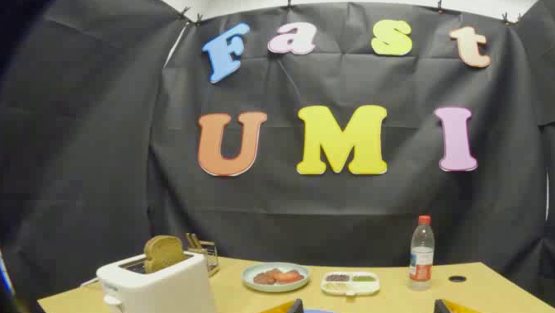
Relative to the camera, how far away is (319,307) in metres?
0.513

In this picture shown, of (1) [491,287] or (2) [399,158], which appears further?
(2) [399,158]

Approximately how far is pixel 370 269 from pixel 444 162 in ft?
1.801

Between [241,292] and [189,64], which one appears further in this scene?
[189,64]

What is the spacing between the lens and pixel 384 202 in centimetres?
92.8

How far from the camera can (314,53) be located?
1139 millimetres

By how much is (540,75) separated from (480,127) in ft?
1.467

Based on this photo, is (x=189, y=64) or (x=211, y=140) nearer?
(x=211, y=140)

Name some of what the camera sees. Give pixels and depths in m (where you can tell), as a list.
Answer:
- small wire rack (204, 252)
- white toaster (158, 300)
- small white divided dish (350, 283): 0.631 m
- red cap (425, 220): 0.559 m
- brown bread slice (163, 253): 0.405 m

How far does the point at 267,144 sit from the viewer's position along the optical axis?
44.34 inches

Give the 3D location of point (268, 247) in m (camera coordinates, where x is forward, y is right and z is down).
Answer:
(1.029, -0.057, 0.411)

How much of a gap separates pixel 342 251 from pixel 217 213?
55.9 centimetres

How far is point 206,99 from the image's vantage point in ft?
4.095

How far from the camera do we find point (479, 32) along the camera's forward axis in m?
0.882

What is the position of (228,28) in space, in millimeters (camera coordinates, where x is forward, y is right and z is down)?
(1307, -355, -802)

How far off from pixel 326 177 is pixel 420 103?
0.519m

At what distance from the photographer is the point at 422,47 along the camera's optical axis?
3.230 feet

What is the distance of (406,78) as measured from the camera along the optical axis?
995 millimetres
